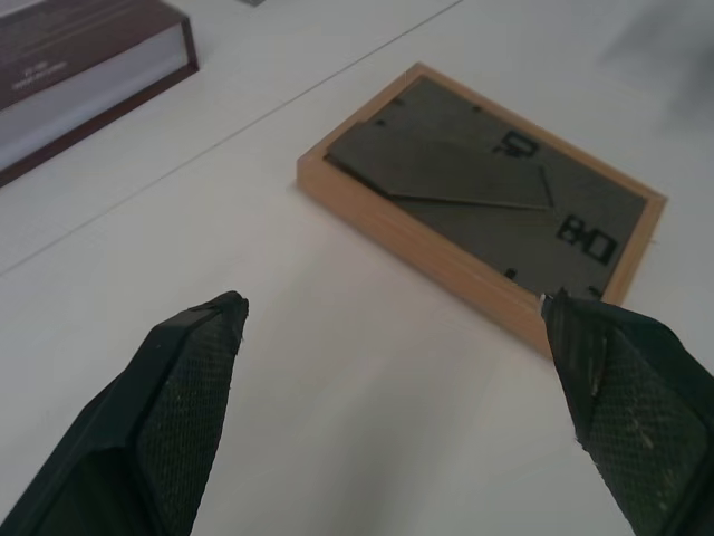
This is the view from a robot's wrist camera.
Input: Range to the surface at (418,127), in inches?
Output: It's 10.5 inches away.
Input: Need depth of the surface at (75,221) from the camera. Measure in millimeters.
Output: It's about 239 millimeters away.
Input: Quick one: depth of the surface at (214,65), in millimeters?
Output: It's about 319 millimeters away.
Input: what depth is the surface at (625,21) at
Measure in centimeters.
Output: The camera is 40.8 centimeters from the surface at (625,21).
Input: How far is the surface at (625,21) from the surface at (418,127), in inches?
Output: Looks like 11.6 inches.
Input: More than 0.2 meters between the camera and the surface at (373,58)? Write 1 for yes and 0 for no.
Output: 1
